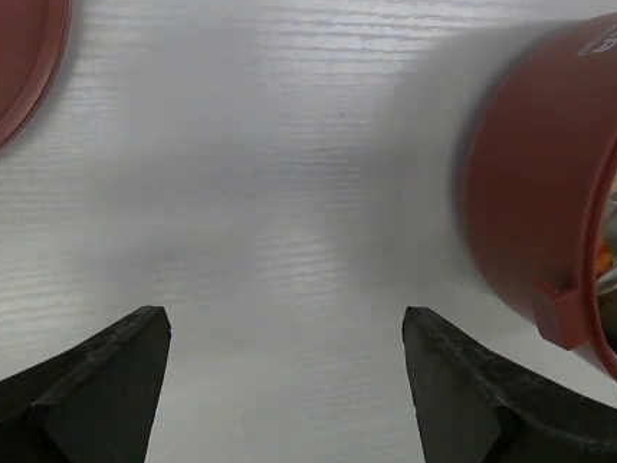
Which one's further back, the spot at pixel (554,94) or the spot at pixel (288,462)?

The spot at pixel (288,462)

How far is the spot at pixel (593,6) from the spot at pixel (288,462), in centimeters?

25.4 cm

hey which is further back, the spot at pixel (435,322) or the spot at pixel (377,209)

The spot at pixel (377,209)

